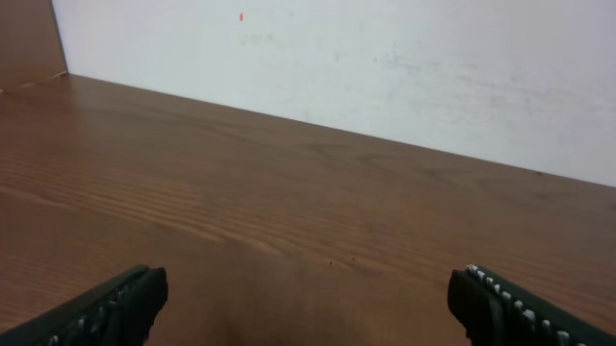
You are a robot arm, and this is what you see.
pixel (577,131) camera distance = 57 centimetres.
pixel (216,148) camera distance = 47 centimetres.
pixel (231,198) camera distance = 38 centimetres.
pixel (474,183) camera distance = 52 centimetres.
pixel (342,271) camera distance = 31 centimetres.
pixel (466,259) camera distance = 36 centimetres.
